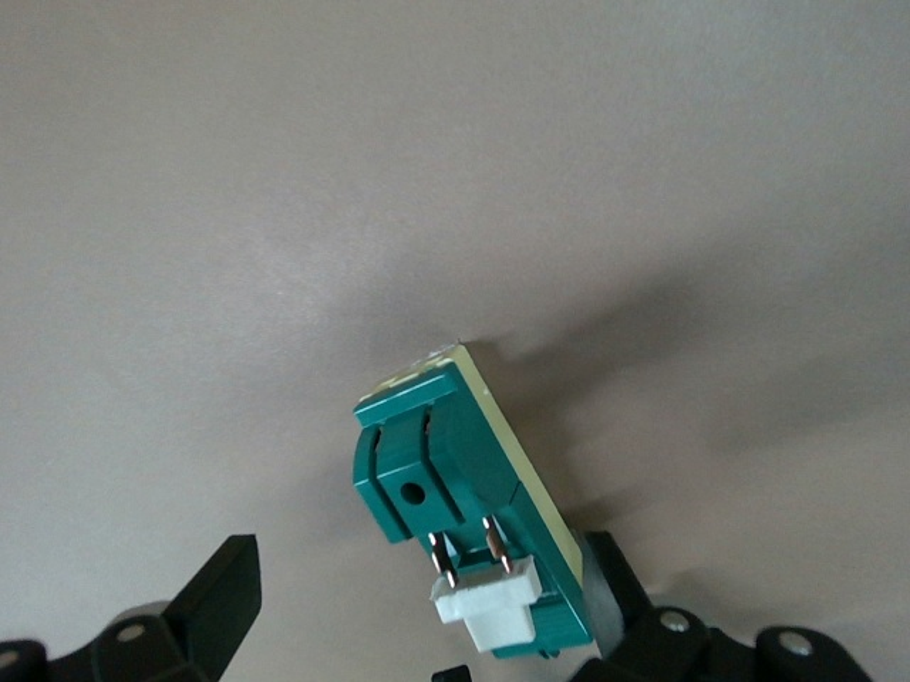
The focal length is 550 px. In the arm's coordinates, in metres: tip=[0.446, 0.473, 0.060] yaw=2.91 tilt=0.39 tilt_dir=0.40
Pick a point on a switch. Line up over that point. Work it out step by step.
Switch: at (464, 498)
Where the gripper would land: (439, 513)
Gap right in the picture ≈ 0.009 m
Gap up in the picture ≈ 0.007 m
Picture right, in the arm's axes = (cos(yaw), sin(yaw)) = (cos(2.91), sin(2.91)) = (-0.973, 0.230)
Picture up, in the arm's axes = (-sin(yaw), cos(yaw)) = (-0.230, -0.973)
Move = gap right · picture right + gap up · picture up = 0.009 · (-0.973, 0.230) + 0.007 · (-0.230, -0.973) = (-0.010, -0.005) m
Target = tip + move = (0.446, 0.473) + (-0.010, -0.005) = (0.436, 0.468) m
Length of the move = √((-0.010)² + (-0.005)²) = 0.011 m
Lined up before the move (within 0.02 m)? 0.011 < 0.02, so yes
